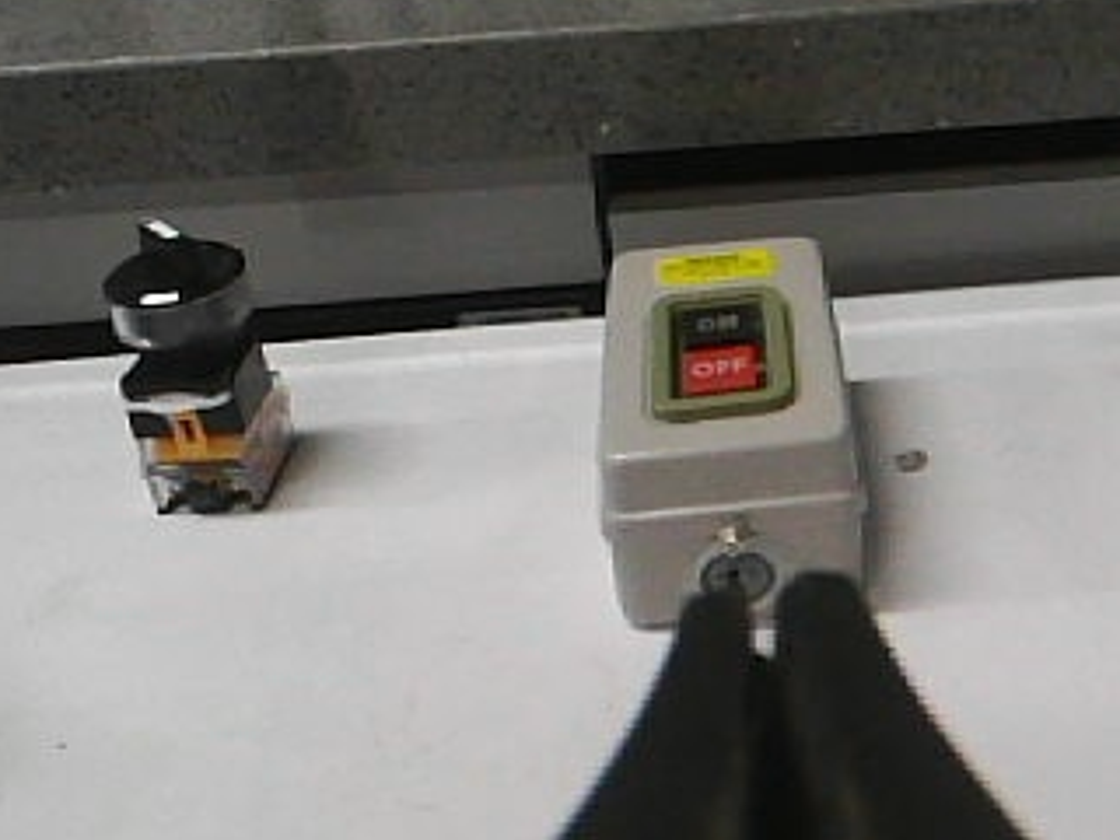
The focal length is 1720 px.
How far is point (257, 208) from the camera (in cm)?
52.1
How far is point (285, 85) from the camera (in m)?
0.49
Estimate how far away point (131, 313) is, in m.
0.42
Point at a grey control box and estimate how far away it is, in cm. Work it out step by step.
Pixel: (722, 449)
Edges: (599, 442), (850, 420)
Size in pixels = √((850 - 599)² + (442 - 420)²) = 252 px
Real size ≈ 5.6 cm
Distance = focal length · real size / size in pixels = 1720 · 5.6 / 252 = 38.2 cm
